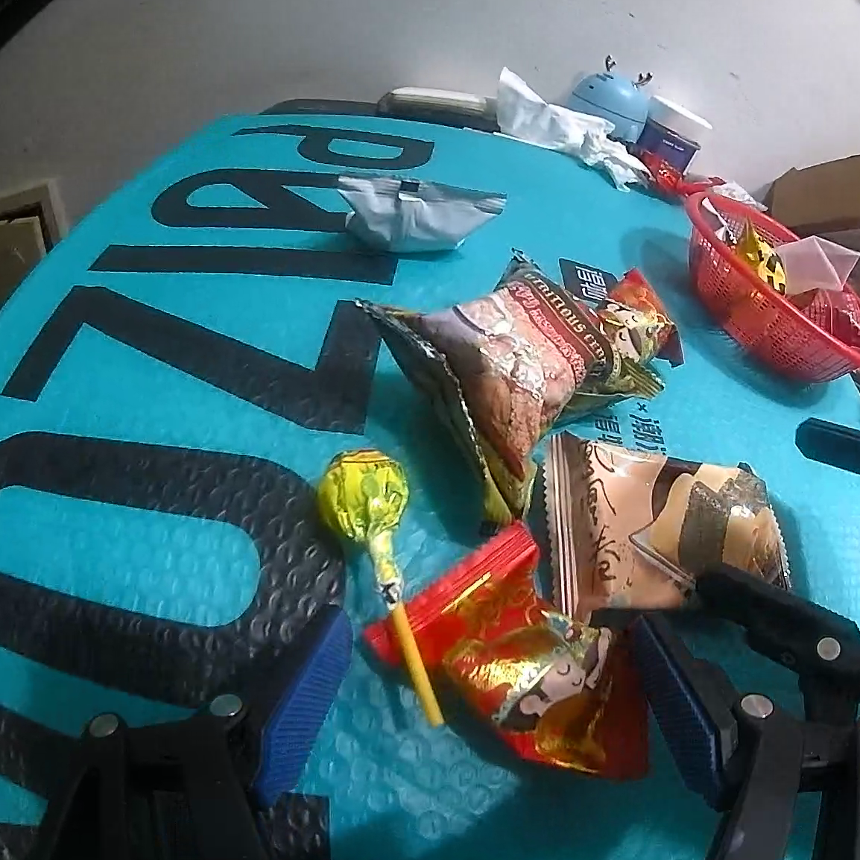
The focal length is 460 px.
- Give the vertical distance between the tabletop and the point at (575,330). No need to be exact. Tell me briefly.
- Its height is 45 millimetres.
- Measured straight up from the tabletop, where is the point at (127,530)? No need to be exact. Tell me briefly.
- It's 0 millimetres up.
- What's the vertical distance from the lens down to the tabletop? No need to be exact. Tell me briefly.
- It's 130 millimetres up.
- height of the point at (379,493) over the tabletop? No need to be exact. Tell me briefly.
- Its height is 23 millimetres.
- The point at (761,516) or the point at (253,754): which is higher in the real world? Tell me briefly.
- It's the point at (253,754).
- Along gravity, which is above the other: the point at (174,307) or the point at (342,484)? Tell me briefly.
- It's the point at (342,484).
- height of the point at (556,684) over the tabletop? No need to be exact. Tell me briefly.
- It's 25 millimetres up.
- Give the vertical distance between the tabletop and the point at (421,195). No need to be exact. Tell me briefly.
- Its height is 37 millimetres.
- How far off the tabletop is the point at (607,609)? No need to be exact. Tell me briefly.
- It's 18 millimetres up.
